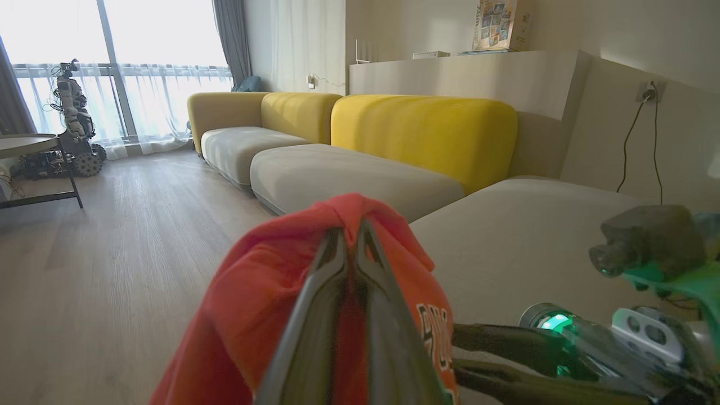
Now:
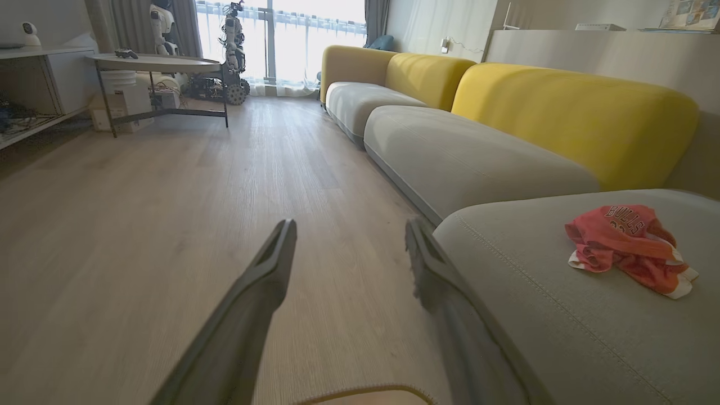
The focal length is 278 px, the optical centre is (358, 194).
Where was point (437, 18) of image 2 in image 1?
[299, 57]
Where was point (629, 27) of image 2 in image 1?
[452, 52]
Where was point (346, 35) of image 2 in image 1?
[210, 80]
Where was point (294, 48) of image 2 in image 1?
[153, 100]
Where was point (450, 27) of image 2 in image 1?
[311, 64]
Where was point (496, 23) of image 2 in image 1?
[350, 58]
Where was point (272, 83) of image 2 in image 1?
[134, 141]
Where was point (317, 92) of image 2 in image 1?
[191, 142]
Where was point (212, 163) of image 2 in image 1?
[67, 262]
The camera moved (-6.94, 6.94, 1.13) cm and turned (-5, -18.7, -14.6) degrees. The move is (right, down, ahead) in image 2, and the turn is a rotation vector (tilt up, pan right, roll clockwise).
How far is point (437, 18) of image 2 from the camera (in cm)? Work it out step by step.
In image 1: (299, 57)
Lens distortion: small
Without the rotation = (299, 57) rotated by (5, 18.7, 14.6) degrees = (431, 25)
Shift in y = 25 - 18 = 7 px, too small to triangulate
Depth ≈ 247.1 cm
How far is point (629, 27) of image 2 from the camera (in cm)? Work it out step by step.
In image 1: (452, 52)
Lens distortion: too large to triangulate
Depth ≈ 137.3 cm
